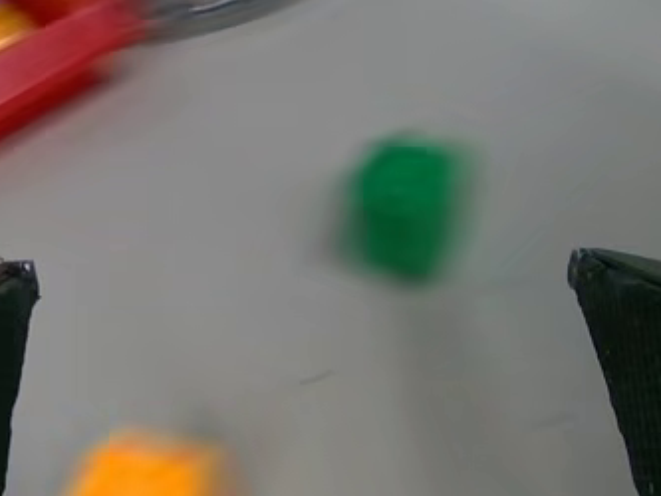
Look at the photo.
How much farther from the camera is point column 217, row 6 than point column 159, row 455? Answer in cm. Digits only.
22.4
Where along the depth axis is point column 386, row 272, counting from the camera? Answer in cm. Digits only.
26.0
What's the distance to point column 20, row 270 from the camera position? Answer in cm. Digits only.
9.3
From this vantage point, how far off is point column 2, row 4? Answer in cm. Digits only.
39.6
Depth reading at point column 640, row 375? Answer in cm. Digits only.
9.1
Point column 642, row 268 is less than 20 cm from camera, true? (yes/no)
Yes.
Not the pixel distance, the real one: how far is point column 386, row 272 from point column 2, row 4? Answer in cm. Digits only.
27.1
